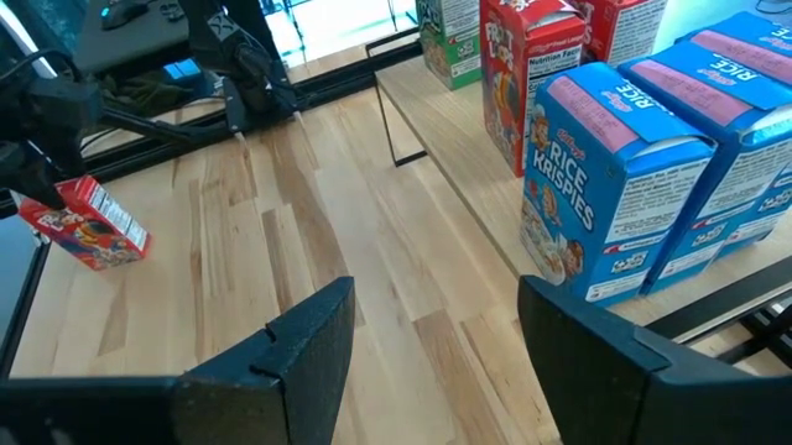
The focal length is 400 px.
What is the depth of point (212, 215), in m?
0.585
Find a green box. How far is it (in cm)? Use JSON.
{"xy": [460, 26], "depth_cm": 37.8}
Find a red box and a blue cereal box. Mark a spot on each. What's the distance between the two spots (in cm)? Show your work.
Red box: at (92, 228), depth: about 49.4 cm
Blue cereal box: at (620, 156), depth: about 15.5 cm
Difference across the image: about 47.2 cm
Depth difference = 49.4 - 15.5 = 33.9 cm
Distance = sqrt(difference across the image^2 + depth difference^2) = sqrt(47.2^2 + 33.9^2) = 58.1 cm
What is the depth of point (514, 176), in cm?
32.9
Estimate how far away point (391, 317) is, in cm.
43.0
